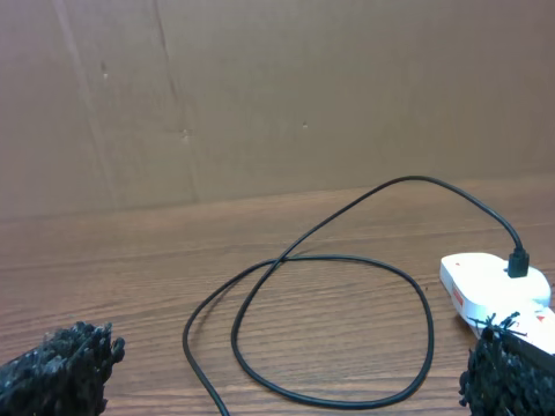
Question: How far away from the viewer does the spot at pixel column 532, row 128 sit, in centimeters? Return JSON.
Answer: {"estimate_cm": 56.9}

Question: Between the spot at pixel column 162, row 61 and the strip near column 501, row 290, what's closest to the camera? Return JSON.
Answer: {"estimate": "strip near column 501, row 290"}

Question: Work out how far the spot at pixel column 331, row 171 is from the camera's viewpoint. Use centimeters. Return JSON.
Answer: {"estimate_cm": 61.8}

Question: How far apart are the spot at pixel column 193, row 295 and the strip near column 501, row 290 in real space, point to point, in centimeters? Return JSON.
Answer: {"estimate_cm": 30.2}

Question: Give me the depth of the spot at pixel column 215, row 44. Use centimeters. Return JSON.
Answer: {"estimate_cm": 54.6}

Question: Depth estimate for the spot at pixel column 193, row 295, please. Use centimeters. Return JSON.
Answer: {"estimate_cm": 42.1}

